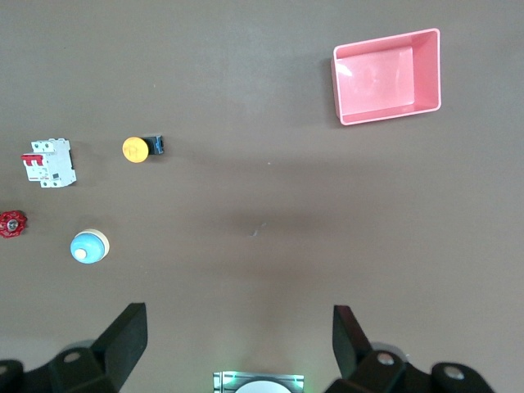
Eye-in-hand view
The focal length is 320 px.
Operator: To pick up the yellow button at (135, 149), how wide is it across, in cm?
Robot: Just about 4.0 centimeters.
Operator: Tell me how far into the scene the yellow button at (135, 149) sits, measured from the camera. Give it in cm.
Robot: Roughly 47.6 centimeters.
